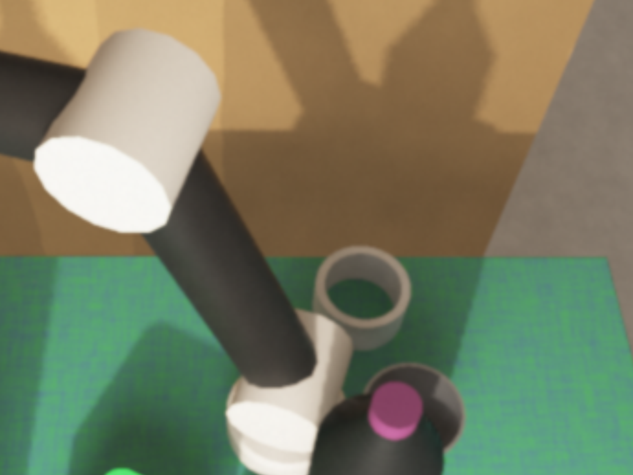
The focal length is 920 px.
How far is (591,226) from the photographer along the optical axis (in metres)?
2.063

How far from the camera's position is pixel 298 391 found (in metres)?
0.733

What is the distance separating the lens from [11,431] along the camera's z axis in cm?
83.7

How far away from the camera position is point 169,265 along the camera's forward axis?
0.621m
